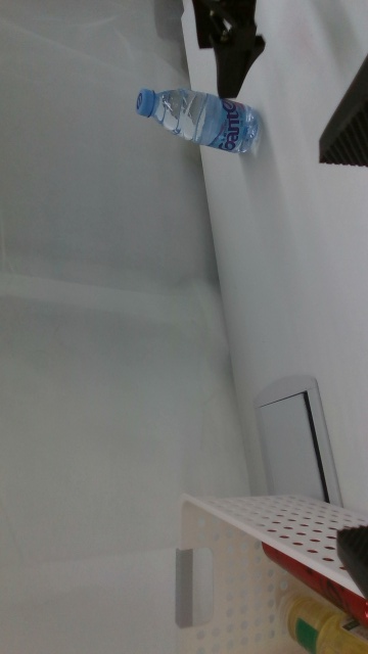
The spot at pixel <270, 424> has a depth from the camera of 55.3 centimetres.
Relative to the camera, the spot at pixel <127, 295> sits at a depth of 61.3 centimetres.
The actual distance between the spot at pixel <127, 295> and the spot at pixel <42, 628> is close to 37.3 centimetres.
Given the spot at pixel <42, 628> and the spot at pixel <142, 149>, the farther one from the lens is the spot at pixel <142, 149>.
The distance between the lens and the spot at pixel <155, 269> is 65.6 centimetres.
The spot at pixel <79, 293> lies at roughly 57.6 centimetres from the camera.
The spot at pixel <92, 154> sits 67.0 centimetres from the camera.
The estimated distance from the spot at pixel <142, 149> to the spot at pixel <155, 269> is 20.9 centimetres.
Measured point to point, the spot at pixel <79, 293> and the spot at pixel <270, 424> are 28.3 centimetres apart.
